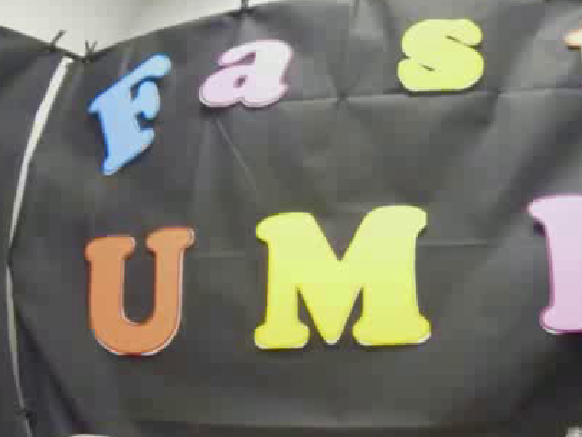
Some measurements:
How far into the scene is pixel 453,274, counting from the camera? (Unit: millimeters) 859 mm
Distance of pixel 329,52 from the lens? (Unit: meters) 1.181 m
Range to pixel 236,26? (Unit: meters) 1.339 m
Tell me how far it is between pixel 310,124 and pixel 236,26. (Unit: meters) 0.552 m
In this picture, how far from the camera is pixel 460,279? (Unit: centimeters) 84.9 cm
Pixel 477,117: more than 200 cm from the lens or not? no
